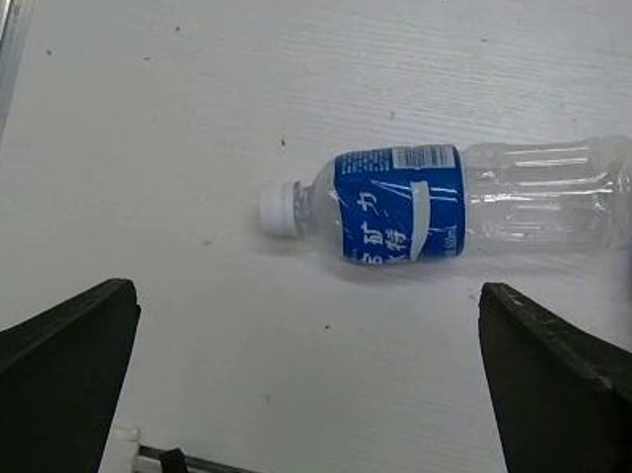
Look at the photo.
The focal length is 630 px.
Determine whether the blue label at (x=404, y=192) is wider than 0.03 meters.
yes
